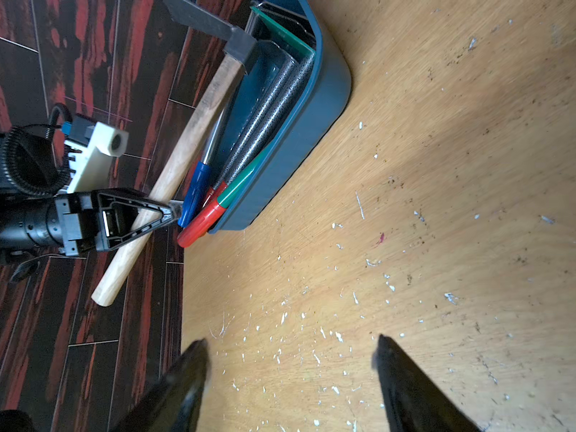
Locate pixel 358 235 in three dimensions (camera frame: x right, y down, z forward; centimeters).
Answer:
(7.5, 2.0, 25.8)

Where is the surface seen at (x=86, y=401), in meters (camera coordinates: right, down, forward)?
(-0.527, 0.451, 0.629)

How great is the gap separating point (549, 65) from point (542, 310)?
0.471ft

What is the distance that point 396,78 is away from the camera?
24.6 cm

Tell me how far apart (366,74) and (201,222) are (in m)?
0.303

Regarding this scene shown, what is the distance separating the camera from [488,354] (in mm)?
161

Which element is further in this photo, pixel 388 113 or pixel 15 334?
pixel 15 334

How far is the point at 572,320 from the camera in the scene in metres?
0.134

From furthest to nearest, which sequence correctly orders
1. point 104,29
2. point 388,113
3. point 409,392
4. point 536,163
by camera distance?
point 104,29, point 388,113, point 536,163, point 409,392

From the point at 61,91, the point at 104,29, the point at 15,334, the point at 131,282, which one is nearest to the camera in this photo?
the point at 104,29

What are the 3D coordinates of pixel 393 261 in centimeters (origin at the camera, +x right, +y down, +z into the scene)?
(9.7, 3.9, 22.3)

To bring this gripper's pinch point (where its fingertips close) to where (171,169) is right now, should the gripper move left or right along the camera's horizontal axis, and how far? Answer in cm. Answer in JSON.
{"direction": "left", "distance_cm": 14.3}

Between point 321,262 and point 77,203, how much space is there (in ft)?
0.928

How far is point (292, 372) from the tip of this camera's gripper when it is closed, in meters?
0.255

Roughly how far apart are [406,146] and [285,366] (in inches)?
11.39

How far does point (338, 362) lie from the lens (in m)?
0.256

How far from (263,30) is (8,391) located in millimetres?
921

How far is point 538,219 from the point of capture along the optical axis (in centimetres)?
15.1

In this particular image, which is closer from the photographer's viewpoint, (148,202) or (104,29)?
(148,202)

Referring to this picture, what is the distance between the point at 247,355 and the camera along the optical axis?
1.339 ft

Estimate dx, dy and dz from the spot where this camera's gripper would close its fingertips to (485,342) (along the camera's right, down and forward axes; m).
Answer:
(0.132, 0.029, 0.067)

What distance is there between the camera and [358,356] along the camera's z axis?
0.239 m

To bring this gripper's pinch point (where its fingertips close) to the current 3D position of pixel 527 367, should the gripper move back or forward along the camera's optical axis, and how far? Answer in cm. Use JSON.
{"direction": "forward", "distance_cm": 5.0}

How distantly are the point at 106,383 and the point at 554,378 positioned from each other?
90.3 cm

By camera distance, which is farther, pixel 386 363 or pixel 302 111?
pixel 302 111

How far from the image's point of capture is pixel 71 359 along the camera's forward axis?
0.645 meters

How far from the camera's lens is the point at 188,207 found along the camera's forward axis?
1.366ft
